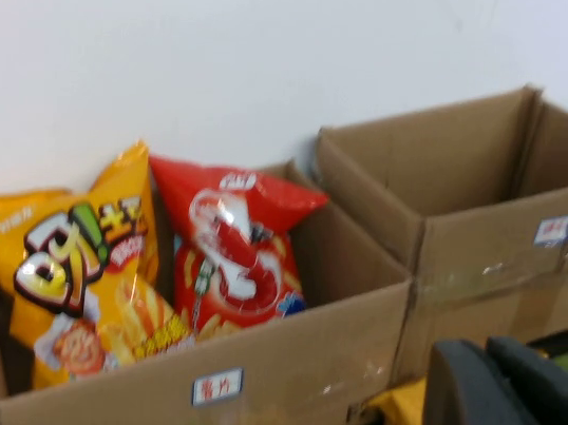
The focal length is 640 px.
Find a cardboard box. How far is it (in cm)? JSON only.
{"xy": [456, 187], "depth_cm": 75.8}
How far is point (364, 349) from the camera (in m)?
0.51
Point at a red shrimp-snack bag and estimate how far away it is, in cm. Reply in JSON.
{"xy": [233, 214], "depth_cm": 55.0}
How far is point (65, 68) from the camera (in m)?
0.53
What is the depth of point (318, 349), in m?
0.48
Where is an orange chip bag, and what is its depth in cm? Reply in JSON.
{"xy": [64, 251], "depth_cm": 50.9}
